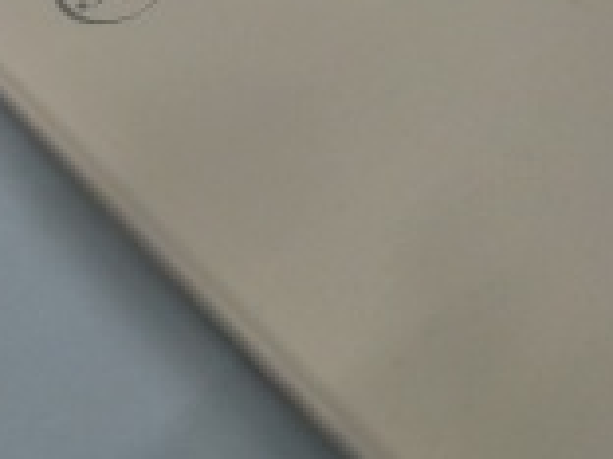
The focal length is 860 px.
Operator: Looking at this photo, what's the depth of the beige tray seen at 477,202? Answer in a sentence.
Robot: From the lens, the beige tray seen at 477,202 is about 17.3 centimeters away.
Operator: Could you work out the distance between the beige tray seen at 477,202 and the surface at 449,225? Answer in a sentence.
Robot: Measured in 3D, the distance from the beige tray seen at 477,202 to the surface at 449,225 is 0.8 centimeters.
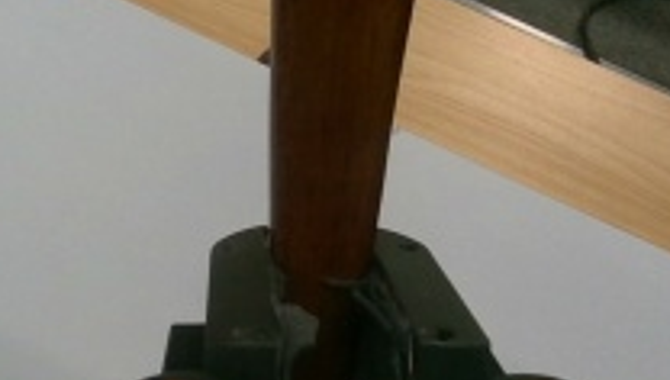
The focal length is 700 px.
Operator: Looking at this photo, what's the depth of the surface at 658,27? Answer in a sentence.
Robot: From the lens, the surface at 658,27 is about 120.1 centimeters away.
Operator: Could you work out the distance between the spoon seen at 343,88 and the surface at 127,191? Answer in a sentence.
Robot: Measured in 3D, the distance from the spoon seen at 343,88 to the surface at 127,191 is 21.3 centimeters.
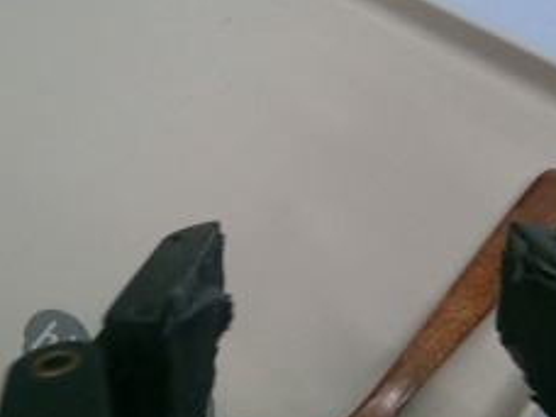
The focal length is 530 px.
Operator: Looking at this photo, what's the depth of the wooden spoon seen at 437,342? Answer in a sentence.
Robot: From the lens, the wooden spoon seen at 437,342 is about 14.7 centimeters away.
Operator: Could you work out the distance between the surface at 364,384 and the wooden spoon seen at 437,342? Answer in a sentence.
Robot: Measured in 3D, the distance from the surface at 364,384 to the wooden spoon seen at 437,342 is 2.4 centimeters.
